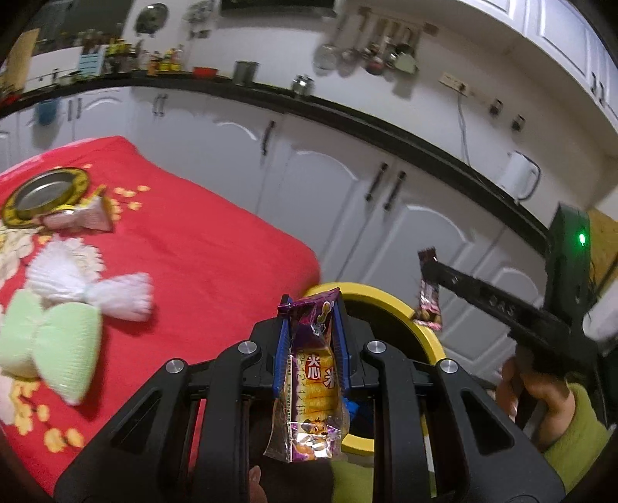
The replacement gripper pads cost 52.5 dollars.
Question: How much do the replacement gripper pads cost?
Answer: The replacement gripper pads cost 52.5 dollars.

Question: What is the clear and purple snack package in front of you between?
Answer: Your gripper's jaws

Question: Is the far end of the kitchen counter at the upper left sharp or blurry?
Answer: Somewhat blurry

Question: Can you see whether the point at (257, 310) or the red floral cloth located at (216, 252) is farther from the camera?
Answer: The red floral cloth located at (216, 252)

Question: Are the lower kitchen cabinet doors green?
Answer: No, the lower cabinet doors are white.

